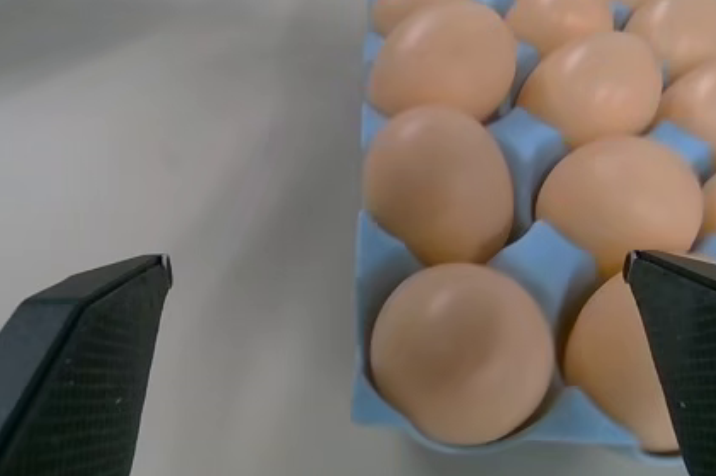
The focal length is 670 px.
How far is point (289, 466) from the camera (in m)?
0.16
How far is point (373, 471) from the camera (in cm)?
15.9
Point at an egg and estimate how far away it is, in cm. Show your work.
Location: (463, 345)
Edges: (394, 291), (533, 414)
Span in pixels = sqrt((533 - 394)^2 + (414 - 291)^2) = 186 px
True span ≈ 4.0 cm
Distance = focal length * true span / span in pixels = 670 * 4.0 / 186 = 14.4 cm
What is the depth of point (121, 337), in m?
0.08
